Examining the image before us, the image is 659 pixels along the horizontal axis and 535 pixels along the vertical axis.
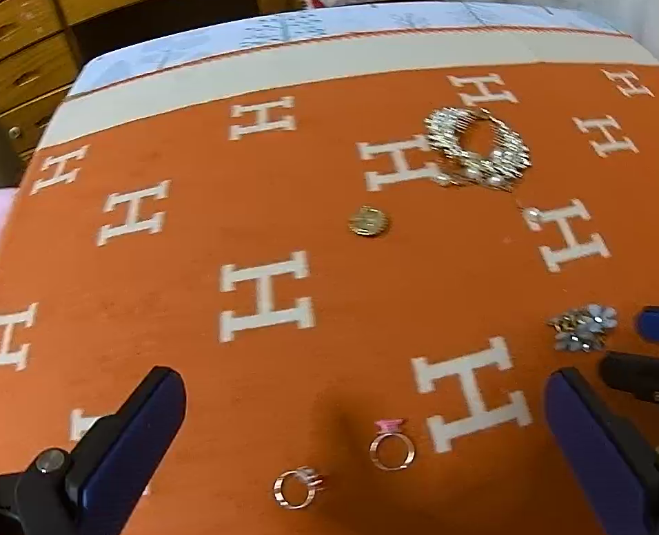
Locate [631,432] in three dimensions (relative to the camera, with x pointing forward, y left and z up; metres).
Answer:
(0.070, -0.064, -0.037)

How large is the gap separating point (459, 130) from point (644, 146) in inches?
6.54

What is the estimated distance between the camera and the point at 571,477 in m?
0.15

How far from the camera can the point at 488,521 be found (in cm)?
14.4

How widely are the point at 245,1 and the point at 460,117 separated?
88.2 centimetres

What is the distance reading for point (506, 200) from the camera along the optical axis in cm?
23.6

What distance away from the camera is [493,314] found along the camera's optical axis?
0.647 ft

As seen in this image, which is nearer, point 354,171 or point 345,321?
point 345,321

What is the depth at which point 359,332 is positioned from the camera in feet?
0.65

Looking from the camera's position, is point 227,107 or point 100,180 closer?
point 100,180

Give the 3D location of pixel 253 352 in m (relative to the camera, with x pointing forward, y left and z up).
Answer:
(0.197, 0.036, -0.040)

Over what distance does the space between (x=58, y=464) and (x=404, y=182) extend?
0.746 feet

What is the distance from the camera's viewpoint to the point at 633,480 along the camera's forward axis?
0.190ft

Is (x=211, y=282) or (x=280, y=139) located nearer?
(x=211, y=282)

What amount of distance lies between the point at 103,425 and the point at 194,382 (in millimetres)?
110

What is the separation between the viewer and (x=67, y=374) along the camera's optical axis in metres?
0.19

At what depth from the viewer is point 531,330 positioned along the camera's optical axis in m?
0.19

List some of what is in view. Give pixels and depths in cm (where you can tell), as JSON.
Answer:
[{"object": "orange blanket", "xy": [293, 169], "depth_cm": 26.2}, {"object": "pink-topped ring", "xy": [391, 447]}, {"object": "plain ring", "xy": [296, 488]}]
